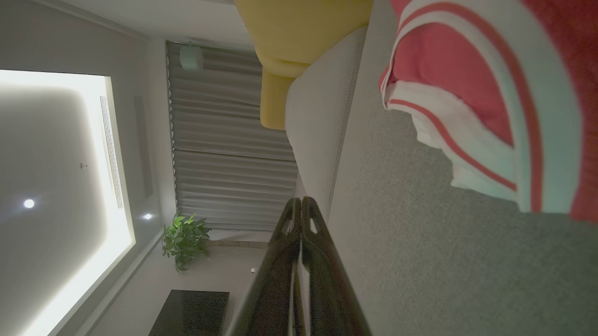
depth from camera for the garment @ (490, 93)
0.09 m.
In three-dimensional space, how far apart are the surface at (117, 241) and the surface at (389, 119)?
3.76 m.
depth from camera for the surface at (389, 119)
0.24 m.
